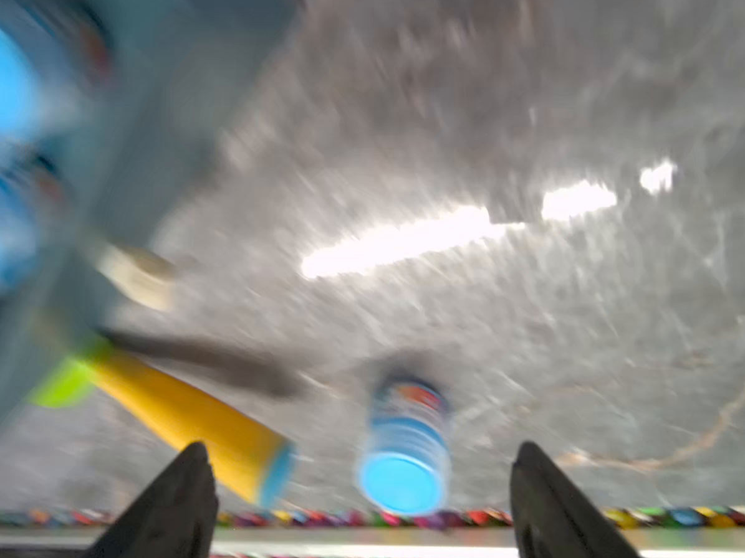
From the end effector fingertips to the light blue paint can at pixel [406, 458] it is 6.1 centimeters.
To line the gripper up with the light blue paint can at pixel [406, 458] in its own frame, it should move 1.7 centimeters to the right and 4.5 centimeters down.
